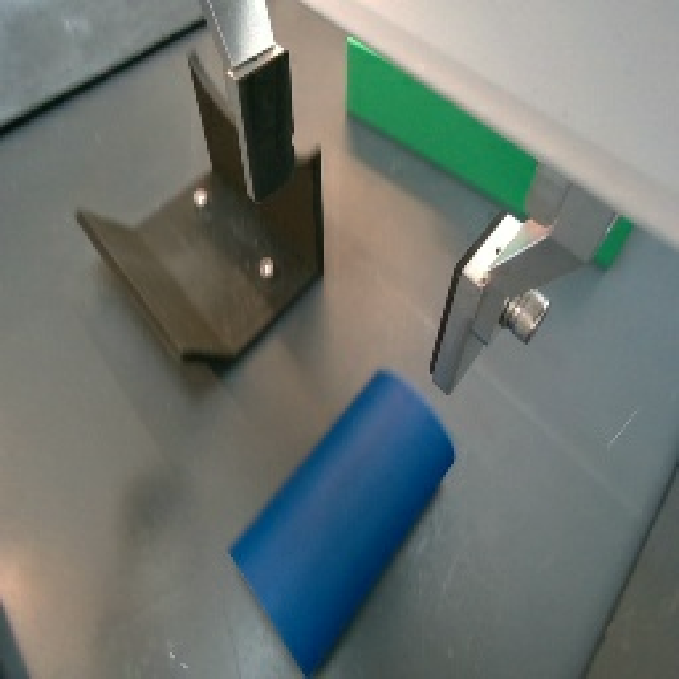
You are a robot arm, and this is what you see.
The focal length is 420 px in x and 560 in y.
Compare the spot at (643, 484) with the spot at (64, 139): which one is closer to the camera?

spot at (643, 484)

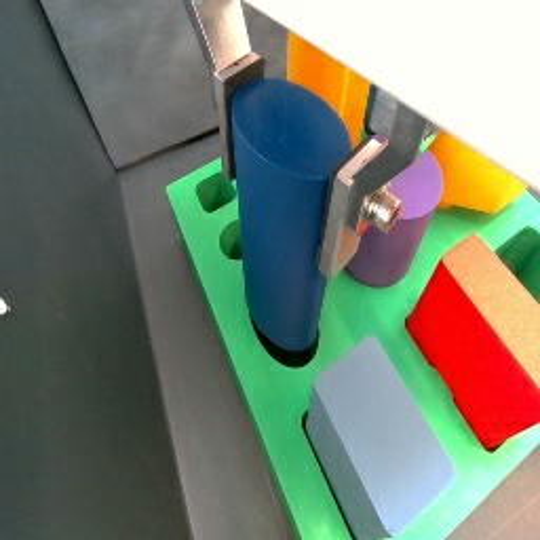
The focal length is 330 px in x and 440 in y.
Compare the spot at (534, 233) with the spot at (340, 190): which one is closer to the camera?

spot at (340, 190)

